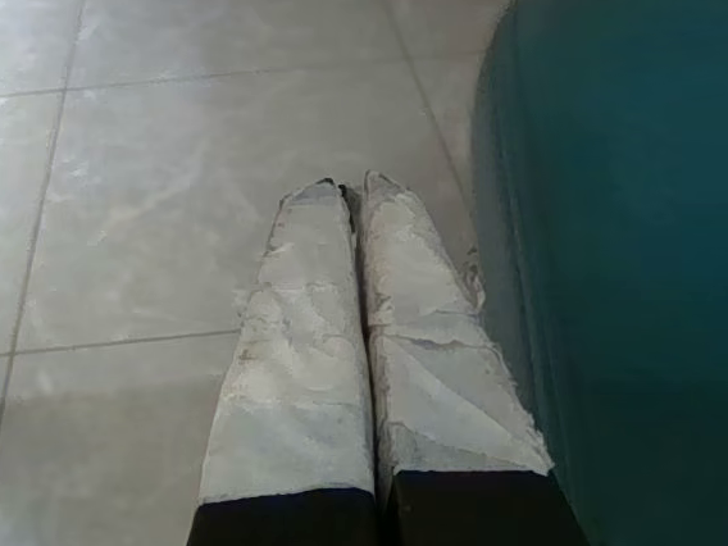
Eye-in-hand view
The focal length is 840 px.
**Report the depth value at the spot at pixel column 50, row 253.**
108 centimeters.

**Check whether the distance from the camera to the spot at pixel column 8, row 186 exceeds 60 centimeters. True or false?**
True.

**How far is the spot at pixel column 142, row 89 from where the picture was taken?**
138 centimeters.

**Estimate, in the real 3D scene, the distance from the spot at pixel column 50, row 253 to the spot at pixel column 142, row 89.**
42 centimeters.

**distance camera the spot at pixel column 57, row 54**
145 centimeters.

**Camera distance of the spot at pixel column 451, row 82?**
140 centimeters.

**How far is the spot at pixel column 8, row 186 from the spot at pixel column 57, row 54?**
38 centimeters.

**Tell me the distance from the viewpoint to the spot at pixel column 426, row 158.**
125 centimeters.

